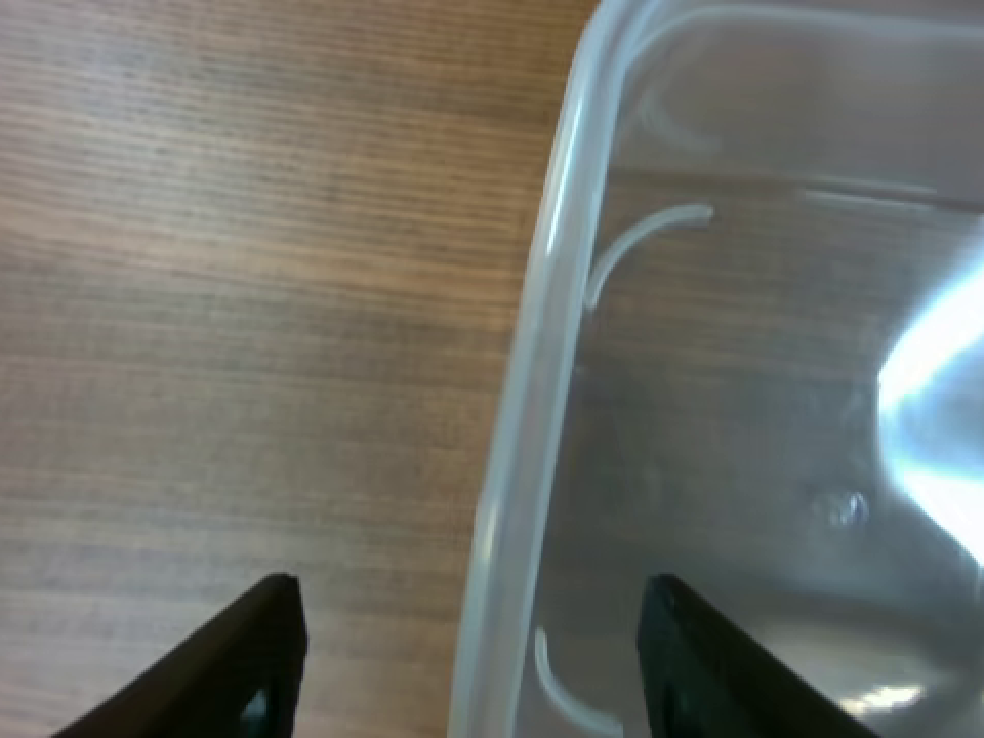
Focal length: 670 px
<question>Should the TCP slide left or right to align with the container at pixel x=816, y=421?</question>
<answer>right</answer>
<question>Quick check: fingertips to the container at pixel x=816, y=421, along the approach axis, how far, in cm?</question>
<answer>7.9</answer>
